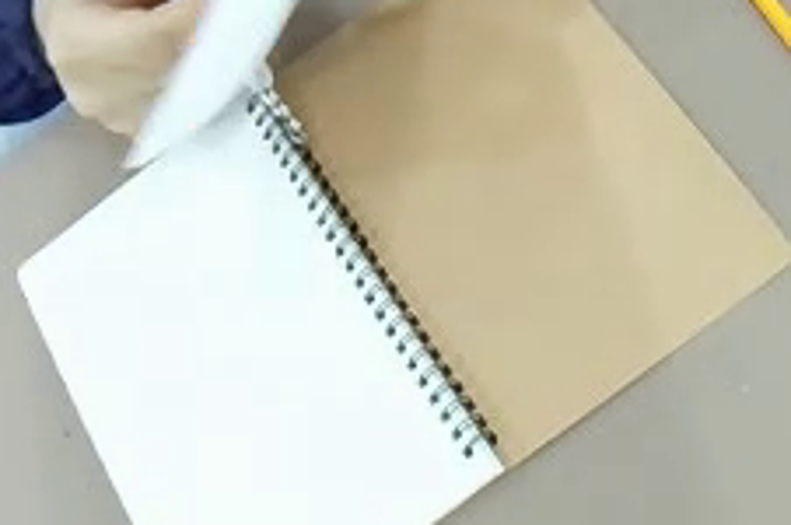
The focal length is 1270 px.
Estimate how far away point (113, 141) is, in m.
0.56
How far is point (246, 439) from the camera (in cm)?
49.6
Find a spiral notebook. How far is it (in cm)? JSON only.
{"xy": [313, 330], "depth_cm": 50.2}
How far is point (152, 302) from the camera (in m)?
0.53
